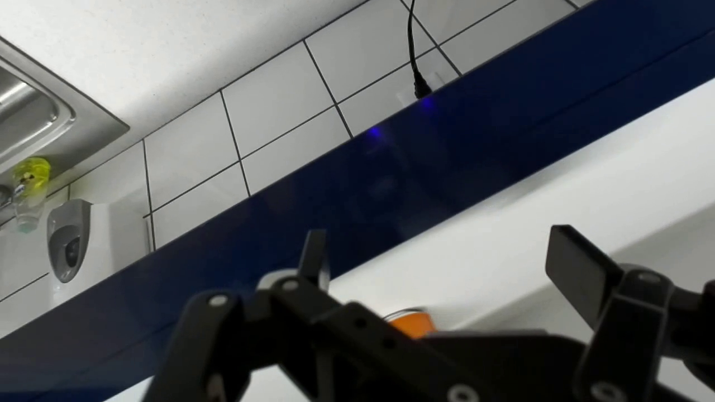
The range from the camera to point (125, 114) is 82 cm.
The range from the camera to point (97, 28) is 67 cm.
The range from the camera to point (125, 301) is 24 cm.
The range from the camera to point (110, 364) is 22 cm.
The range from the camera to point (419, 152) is 22 cm.
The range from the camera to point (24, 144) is 80 cm.
